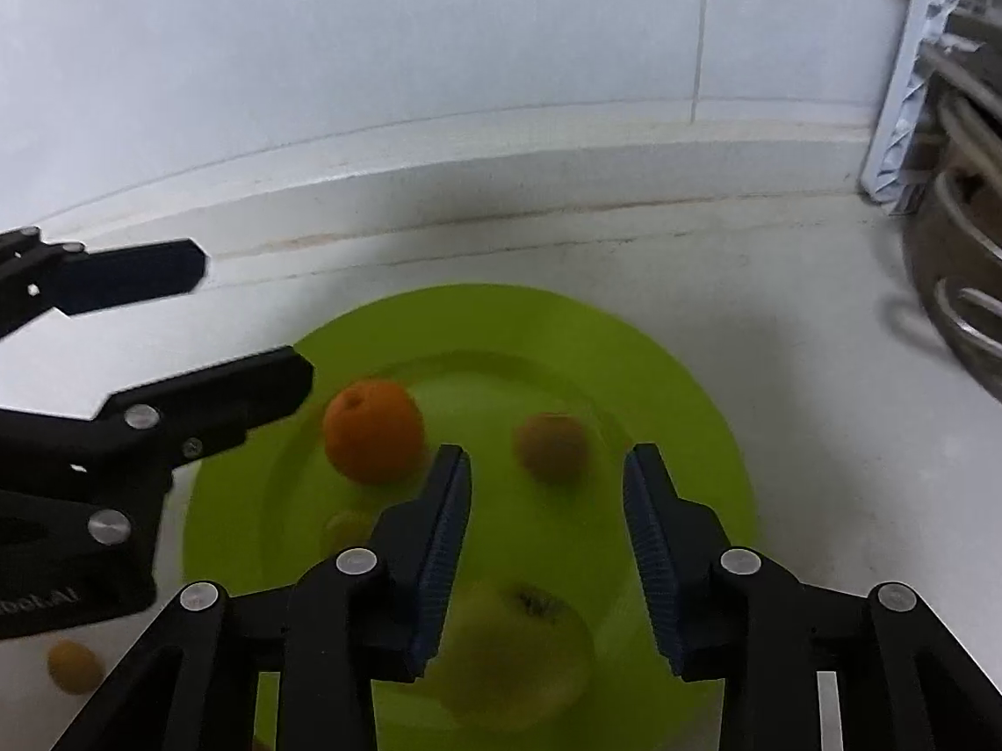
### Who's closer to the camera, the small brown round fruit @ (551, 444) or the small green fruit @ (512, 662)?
The small green fruit.

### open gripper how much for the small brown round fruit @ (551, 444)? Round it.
Around 3 centimeters.

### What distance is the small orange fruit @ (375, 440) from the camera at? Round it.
Around 18 centimeters.

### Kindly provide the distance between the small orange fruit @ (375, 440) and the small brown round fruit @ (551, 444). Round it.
Around 6 centimeters.

